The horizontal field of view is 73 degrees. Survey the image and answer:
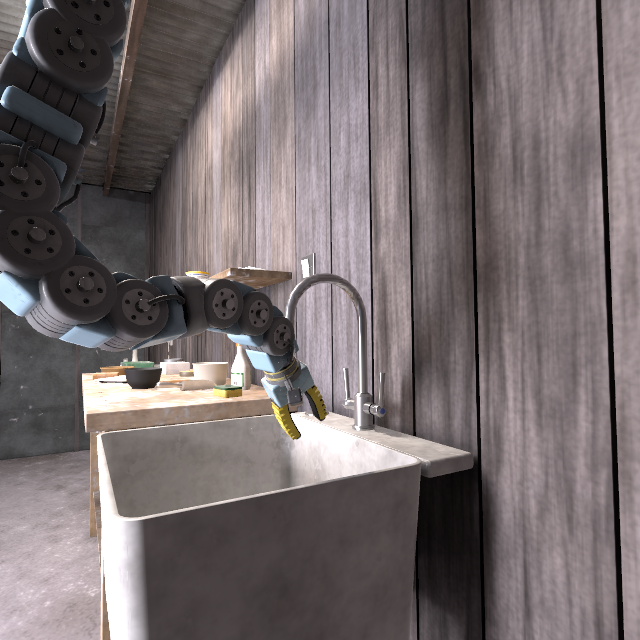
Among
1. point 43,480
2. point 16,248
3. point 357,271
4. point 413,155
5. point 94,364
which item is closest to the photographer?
point 16,248

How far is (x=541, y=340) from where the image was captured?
2.254 feet

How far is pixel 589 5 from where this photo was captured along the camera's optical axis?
62.8cm

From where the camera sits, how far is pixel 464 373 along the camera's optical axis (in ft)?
2.700

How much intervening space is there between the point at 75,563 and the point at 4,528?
73.9 centimetres

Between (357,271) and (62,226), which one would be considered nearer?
(62,226)

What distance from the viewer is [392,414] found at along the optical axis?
1.010 metres

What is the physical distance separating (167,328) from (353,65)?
38.23 inches

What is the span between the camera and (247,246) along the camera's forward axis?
189.6cm

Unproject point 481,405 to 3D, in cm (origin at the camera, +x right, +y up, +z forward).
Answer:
(29.5, -15.6, 78.8)

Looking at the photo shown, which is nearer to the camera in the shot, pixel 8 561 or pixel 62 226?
pixel 62 226

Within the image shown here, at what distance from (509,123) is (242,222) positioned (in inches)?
55.19

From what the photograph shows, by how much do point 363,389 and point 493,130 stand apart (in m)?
0.590

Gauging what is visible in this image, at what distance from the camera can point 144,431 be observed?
1.029 meters

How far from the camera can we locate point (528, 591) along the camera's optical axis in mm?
702

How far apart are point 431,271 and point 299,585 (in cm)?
61.9

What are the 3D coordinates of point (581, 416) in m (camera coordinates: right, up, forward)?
(0.383, -0.141, 0.631)

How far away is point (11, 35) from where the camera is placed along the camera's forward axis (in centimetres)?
218.8

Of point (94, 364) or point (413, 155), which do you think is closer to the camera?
point (413, 155)

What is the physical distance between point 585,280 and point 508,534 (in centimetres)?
44.2

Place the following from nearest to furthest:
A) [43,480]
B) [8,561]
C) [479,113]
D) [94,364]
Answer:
[479,113] → [8,561] → [43,480] → [94,364]

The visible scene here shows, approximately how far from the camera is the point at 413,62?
0.959m

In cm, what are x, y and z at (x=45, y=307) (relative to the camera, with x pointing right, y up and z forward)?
(-30.3, 1.4, 47.5)
